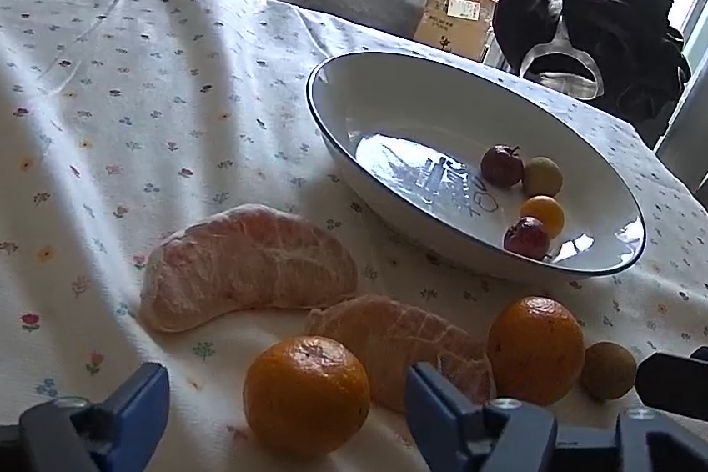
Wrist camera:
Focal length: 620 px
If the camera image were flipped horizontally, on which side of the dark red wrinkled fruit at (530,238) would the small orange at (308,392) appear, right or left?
right
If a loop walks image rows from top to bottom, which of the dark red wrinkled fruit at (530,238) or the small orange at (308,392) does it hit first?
the dark red wrinkled fruit
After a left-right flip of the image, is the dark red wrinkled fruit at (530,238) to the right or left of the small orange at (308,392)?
left
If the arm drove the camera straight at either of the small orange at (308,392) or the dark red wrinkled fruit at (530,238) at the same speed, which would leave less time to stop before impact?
the small orange
